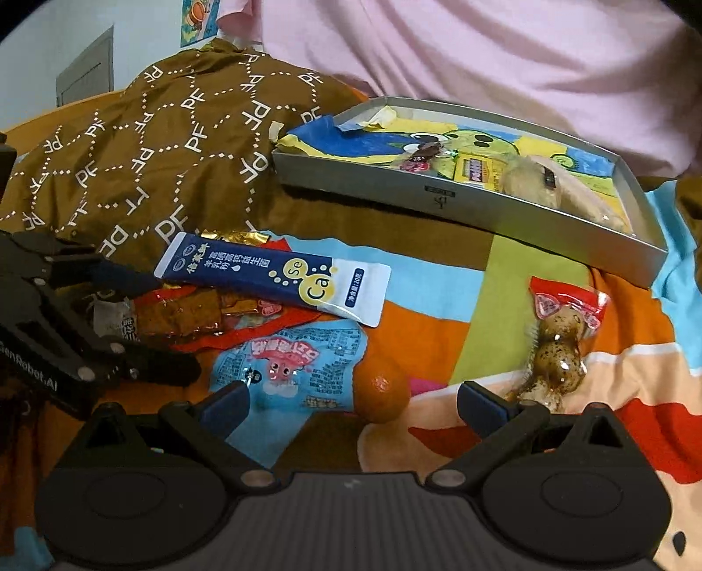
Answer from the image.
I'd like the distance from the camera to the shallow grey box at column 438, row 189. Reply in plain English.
The shallow grey box at column 438, row 189 sits about 21.9 centimeters away.
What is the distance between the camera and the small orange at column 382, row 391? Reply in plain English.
Roughly 16.2 centimeters.
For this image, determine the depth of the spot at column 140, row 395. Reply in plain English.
Estimated at 16.9 centimeters.
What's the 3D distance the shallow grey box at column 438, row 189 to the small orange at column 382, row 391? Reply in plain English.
~14.7 centimeters
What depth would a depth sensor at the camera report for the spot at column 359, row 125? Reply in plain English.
36.6 centimeters.
